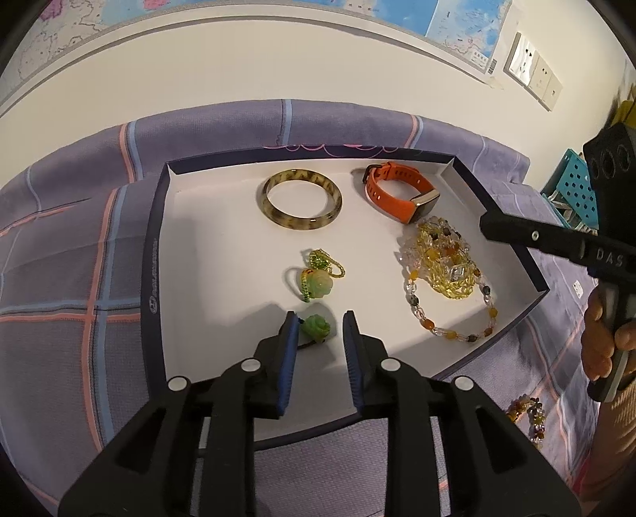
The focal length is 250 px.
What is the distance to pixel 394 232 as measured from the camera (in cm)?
18.7

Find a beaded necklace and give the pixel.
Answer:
(449,306)

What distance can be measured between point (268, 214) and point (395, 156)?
0.140 m

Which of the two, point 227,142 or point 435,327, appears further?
point 227,142

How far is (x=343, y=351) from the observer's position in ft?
0.425

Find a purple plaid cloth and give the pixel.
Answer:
[72, 247]

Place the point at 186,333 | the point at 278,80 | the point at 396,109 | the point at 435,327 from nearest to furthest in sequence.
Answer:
the point at 186,333 < the point at 435,327 < the point at 278,80 < the point at 396,109

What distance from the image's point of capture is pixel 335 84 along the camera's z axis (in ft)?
0.719

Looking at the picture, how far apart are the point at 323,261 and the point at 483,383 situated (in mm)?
146

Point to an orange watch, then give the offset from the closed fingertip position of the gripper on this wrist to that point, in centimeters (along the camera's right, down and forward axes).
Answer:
(400,191), offset (7.7, -9.7, 8.7)

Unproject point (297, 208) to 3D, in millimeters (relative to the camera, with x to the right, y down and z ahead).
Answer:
(-16, -36, 180)

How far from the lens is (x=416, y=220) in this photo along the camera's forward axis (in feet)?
0.640

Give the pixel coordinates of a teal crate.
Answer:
[572,191]

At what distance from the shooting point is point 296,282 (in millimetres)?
148

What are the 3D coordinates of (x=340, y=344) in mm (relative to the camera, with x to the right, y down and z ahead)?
(12, 49, 131)

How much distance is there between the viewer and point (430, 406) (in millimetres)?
63

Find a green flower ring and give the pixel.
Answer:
(318, 280)

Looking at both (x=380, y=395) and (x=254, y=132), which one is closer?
(x=380, y=395)

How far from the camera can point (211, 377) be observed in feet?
0.349

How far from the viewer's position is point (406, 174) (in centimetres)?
22.1

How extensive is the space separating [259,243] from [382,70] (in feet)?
0.788

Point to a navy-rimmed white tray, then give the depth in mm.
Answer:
(153,255), 115 mm

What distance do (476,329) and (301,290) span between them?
13.5 centimetres
